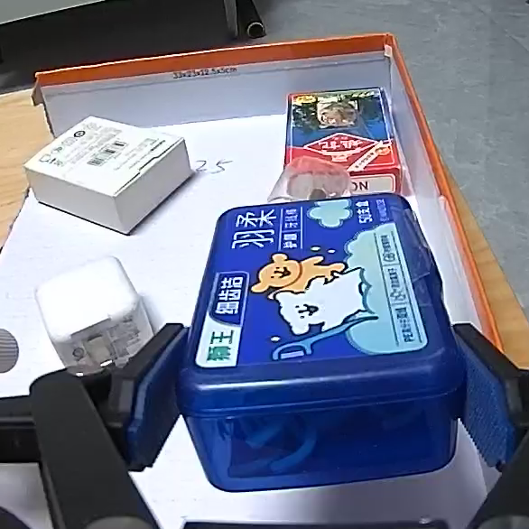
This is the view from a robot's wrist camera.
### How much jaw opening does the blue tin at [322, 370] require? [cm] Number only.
5.1

